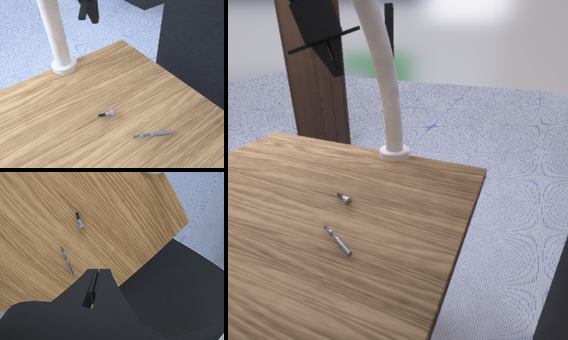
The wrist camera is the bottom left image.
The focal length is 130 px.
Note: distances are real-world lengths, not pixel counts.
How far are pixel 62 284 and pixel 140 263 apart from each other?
0.28 m

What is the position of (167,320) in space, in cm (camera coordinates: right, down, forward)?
(23.6, 28.3, 48.4)

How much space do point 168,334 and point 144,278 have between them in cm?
36.2

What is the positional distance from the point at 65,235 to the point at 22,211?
0.471ft

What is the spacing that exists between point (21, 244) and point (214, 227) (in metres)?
1.93

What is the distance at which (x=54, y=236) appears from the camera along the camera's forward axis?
13.48 inches

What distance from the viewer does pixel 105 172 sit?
0.969 feet

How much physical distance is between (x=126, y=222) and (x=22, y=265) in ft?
1.17

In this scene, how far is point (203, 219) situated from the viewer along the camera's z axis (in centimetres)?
120.9

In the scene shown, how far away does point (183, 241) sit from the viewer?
126.5cm

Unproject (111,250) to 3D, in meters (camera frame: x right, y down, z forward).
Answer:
(-0.002, -0.016, 0.405)

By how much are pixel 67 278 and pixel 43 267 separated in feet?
0.28

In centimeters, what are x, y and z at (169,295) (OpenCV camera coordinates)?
(27.2, 18.9, 55.5)

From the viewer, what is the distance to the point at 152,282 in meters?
0.68

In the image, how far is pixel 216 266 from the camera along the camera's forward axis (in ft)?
1.50

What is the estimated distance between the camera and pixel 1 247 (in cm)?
30.7

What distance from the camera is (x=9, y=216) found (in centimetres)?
27.9

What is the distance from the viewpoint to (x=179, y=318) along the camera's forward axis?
1.477 ft
